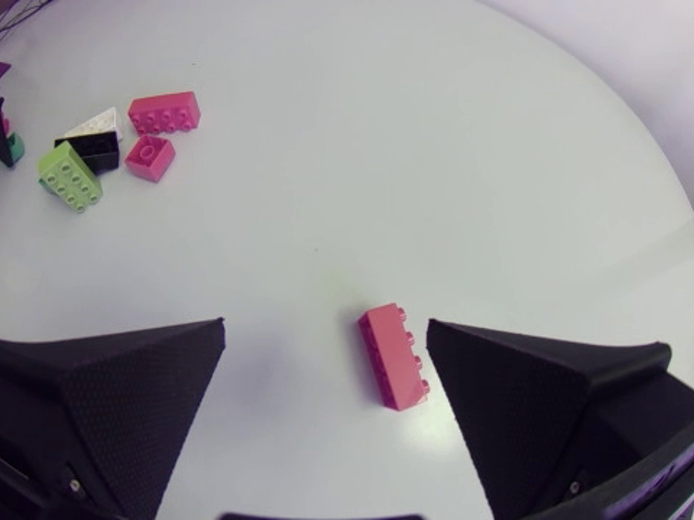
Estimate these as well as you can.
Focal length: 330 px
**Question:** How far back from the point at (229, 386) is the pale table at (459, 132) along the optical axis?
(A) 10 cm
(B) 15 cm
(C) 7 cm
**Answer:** (A)

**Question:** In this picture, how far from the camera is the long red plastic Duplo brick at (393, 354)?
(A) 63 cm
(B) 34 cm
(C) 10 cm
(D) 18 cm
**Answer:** (D)

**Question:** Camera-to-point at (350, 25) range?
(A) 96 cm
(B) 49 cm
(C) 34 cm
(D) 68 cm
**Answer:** (C)

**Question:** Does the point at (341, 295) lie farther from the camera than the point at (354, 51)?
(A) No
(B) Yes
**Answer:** (A)

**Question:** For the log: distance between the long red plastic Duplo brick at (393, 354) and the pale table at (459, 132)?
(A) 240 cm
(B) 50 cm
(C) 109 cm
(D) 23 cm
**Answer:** (D)

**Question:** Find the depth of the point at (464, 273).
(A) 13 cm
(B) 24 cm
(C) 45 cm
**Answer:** (B)

